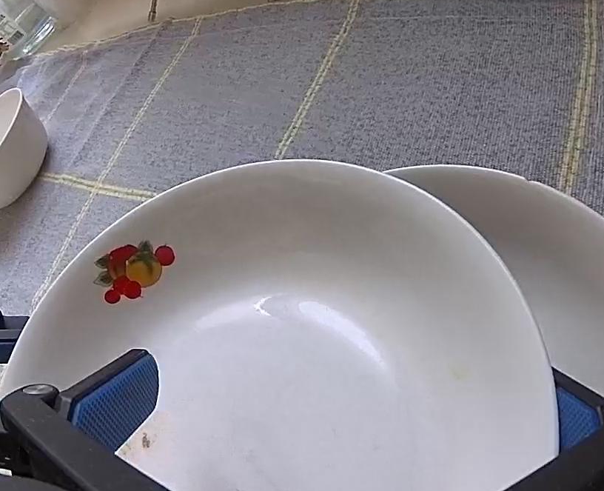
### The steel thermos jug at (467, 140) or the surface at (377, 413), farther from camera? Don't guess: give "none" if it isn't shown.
none

### The surface at (113, 152) closer than the surface at (246, 376)? True or false?
false

### The grey mat at (354, 72) and the surface at (334, 452): distance? No need to be exact. Don't guess: give "none" if it isn't shown.
21 centimeters

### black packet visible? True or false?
false

